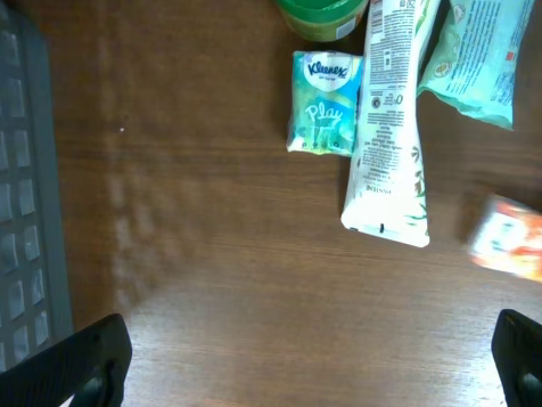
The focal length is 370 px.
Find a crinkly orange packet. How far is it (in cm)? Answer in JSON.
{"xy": [530, 245], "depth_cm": 28.7}
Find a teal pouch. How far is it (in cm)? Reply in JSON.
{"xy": [468, 76], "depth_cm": 26.0}
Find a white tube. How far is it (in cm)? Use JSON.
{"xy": [385, 206], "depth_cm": 27.8}
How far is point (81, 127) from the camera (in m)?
0.320
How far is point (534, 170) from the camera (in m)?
0.301
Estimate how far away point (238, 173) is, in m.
0.319
